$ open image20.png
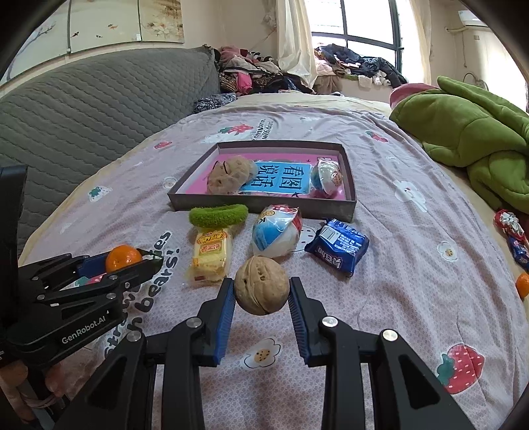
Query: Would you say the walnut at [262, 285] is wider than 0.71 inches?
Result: yes
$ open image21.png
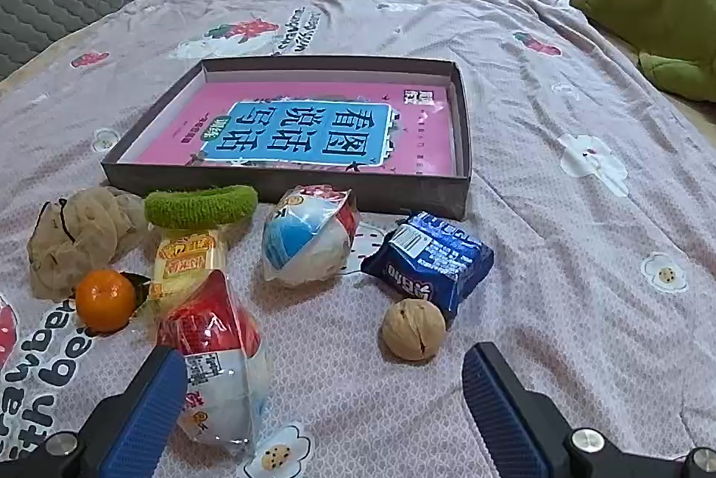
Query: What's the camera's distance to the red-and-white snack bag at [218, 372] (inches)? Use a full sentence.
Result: From where the picture was taken, the red-and-white snack bag at [218, 372] is about 6.6 inches away.
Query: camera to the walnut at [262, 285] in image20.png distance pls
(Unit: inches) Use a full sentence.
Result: Along the camera's viewing axis, the walnut at [262, 285] in image20.png is 4.1 inches out.
